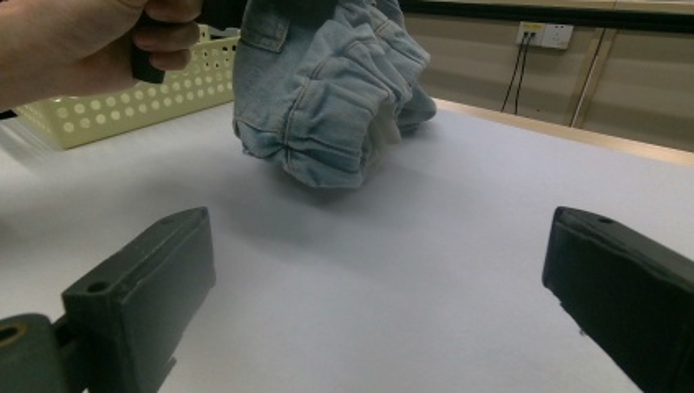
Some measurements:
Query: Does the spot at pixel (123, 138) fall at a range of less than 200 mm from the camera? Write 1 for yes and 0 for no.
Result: 0
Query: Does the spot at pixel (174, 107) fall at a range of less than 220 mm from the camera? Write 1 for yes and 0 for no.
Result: 0
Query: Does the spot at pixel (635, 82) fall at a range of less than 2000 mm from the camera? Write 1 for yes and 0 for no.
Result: 1
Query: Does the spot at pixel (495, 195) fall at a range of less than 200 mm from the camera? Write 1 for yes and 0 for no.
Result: 0
